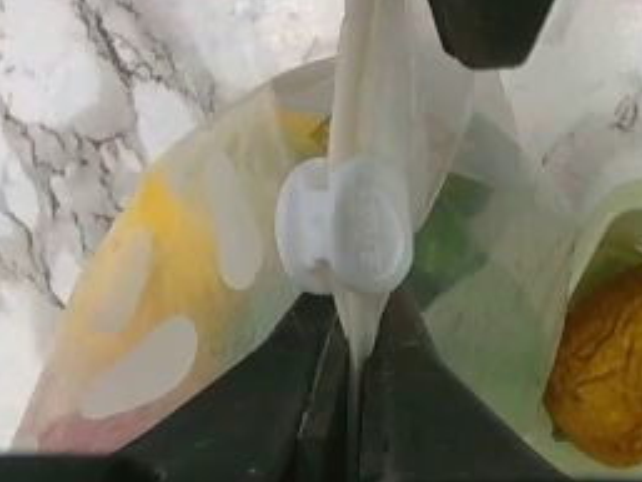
**Question:** Work out how far the surface at (480, 438) is from the surface at (378, 340). (Unit: inches) Leave out the unit.
**Answer:** 1.2

**Question:** From where this photo was taken, how far away is the surface at (400, 403) in inches? Leave out the unit.
**Answer:** 3.7

**Question:** Can you estimate how far the surface at (63, 78) is from the surface at (560, 320) in inches? Leave out the unit.
**Answer:** 8.7

